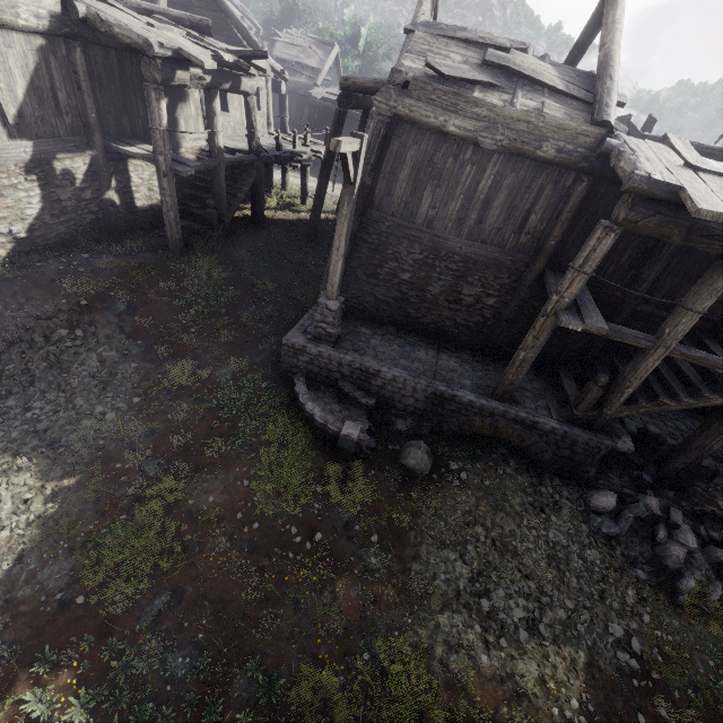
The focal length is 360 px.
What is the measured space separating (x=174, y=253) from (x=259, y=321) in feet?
10.9

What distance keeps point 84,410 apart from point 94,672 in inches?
199

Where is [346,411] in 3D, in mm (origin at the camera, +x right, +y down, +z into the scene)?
(-382, 1258, 9047)

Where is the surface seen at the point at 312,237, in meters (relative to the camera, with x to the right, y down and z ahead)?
(-2.06, -5.19, 15.18)

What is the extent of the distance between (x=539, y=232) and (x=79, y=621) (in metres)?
11.9

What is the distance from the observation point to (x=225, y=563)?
6664 millimetres

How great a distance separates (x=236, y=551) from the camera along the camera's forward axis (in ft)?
22.4

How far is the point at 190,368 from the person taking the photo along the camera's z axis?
31.0 feet

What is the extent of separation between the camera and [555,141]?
7883 mm

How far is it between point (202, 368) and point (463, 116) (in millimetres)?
8747

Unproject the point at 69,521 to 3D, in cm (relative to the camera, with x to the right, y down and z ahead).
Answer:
(-535, 293, 663)

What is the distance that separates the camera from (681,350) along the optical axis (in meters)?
7.53

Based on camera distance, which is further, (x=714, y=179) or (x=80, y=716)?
(x=714, y=179)

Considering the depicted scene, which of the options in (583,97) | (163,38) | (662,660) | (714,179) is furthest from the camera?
(163,38)

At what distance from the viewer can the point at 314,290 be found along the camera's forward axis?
1234 centimetres

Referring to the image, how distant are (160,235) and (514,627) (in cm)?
1442

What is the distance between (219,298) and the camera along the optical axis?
11156 millimetres

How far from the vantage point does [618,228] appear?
6609 millimetres

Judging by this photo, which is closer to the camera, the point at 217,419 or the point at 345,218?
the point at 345,218

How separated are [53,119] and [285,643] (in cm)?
1285

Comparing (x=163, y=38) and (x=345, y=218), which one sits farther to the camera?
(x=163, y=38)

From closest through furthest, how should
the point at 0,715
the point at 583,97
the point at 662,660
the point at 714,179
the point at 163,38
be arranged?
1. the point at 0,715
2. the point at 714,179
3. the point at 662,660
4. the point at 583,97
5. the point at 163,38

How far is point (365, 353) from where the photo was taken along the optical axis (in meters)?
9.69
